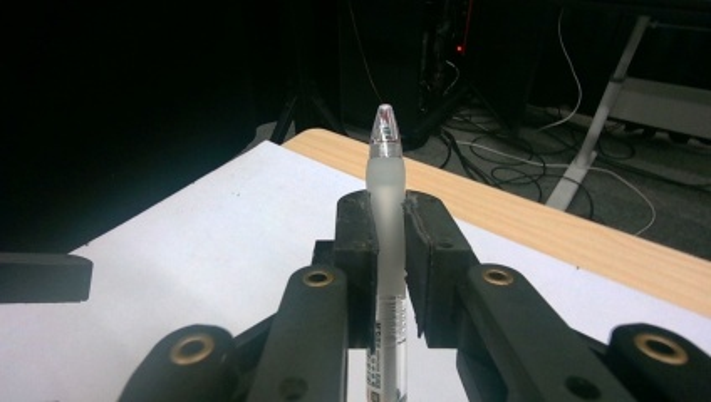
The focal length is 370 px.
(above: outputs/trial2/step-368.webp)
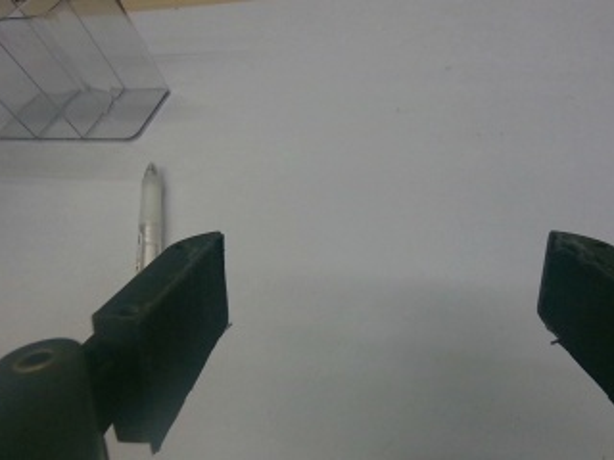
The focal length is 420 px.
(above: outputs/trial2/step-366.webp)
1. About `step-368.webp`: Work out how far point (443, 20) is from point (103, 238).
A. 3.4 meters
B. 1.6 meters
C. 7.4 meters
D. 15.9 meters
B
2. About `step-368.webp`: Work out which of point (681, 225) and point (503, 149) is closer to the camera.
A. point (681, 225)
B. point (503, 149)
A
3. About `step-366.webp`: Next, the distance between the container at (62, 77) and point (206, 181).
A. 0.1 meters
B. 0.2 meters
A
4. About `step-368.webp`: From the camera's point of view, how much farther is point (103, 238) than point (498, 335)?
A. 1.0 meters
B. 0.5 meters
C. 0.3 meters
C
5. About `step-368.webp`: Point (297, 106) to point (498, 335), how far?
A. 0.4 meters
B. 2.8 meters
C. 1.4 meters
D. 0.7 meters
C
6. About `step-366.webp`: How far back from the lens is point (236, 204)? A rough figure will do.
0.2 meters.
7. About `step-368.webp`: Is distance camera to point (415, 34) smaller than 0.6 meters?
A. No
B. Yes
A
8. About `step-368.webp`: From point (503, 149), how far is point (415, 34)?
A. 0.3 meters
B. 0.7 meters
B
